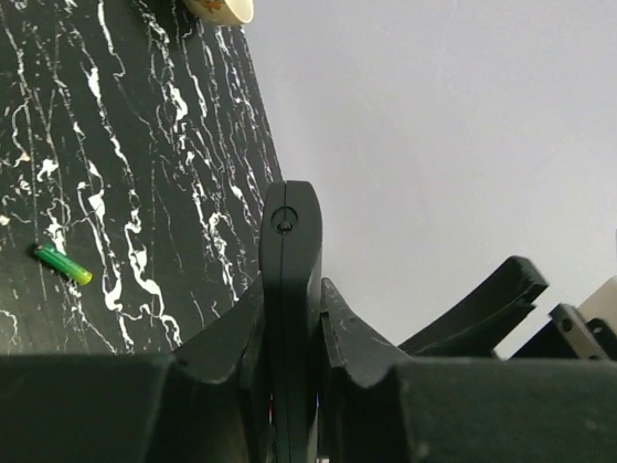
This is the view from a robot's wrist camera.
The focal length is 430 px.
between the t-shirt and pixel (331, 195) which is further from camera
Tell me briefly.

The camera can't see the t-shirt from here.

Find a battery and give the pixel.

(63, 265)

